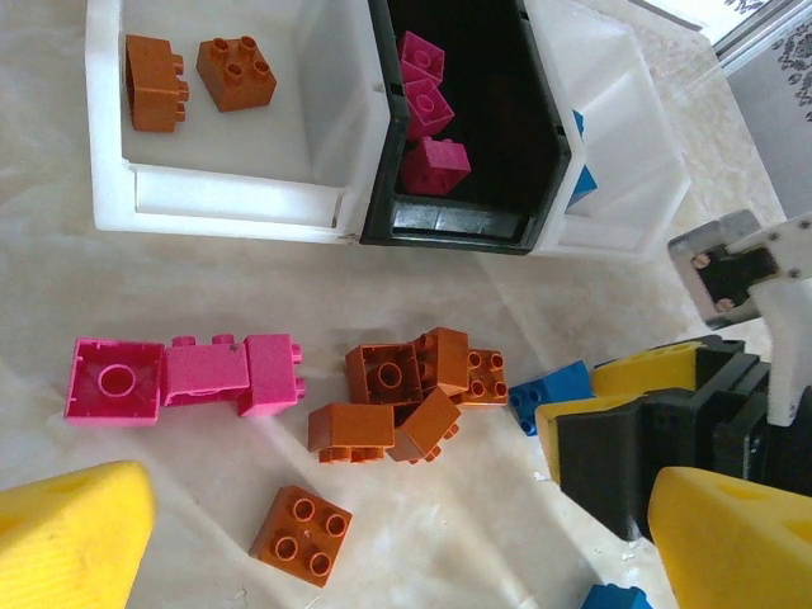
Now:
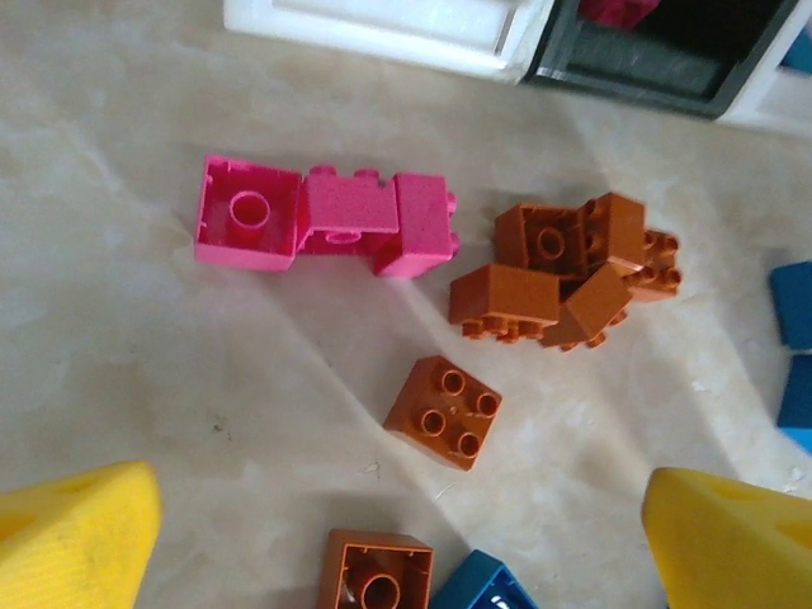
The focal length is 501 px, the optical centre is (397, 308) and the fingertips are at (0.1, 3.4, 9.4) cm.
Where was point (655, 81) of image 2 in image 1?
[470, 233]
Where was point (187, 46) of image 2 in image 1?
[66, 235]
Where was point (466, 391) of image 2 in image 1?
[317, 515]
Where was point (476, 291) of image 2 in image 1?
[323, 426]
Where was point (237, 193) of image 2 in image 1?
[105, 367]
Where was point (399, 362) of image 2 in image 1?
[263, 491]
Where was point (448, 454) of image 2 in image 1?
[304, 574]
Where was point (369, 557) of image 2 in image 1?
out of view
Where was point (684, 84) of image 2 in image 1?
[494, 232]
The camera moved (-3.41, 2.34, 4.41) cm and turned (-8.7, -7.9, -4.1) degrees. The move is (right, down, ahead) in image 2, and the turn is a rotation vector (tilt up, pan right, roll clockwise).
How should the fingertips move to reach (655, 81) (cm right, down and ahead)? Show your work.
Match in image 1: (470, 233)
Lens distortion: small
Without the rotation = (470, 233) rotated by (8.7, 7.9, 4.1) degrees = (555, 157)
Disparity in x = 555 - 655 = -100 px
Pixels from centre = 555 - 397 = 158 px
Depth = (focal length * move right - pixels from centre * move ahead) / disparity = (501 * (-3.41) - 158 * 4.41) / (-100) = (-1708.41 - 696.78) / (-100) = -2405.19 / (-100) = 24.1 cm
Right of the camera: about 12.6 cm
Down from the camera: about -11.1 cm
Offset = (right, down, depth) - fingertips = (12.6, -11.1, 24.1) - (0.1, 3.4, 9.4) = (12.5, -14.5, 14.7) cm
Between the fingers? no
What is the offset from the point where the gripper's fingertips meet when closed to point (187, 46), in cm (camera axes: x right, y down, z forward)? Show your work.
Match in image 1: (66, 235)
Lens distortion: small
Without the rotation = (66, 235) rotated by (8.7, 7.9, 4.1) degrees = (156, 143)
Disparity in y = 143 - 46 = 97 px
Pixels from centre = 143 - 308 = -165 px
Depth = (focal length * move down - pixels from centre * move ahead) / disparity = (501 * 2.34 - (-165) * 4.41) / 97 = (1172.34 - (-727.65)) / 97 = 1899.99 / 97 = 19.6 cm
Right of the camera: about -8.3 cm
Down from the camera: about -10.4 cm
Offset = (right, down, depth) - fingertips = (-8.3, -10.4, 19.6) - (0.1, 3.4, 9.4) = (-8.4, -13.8, 10.2) cm
Between the fingers? no
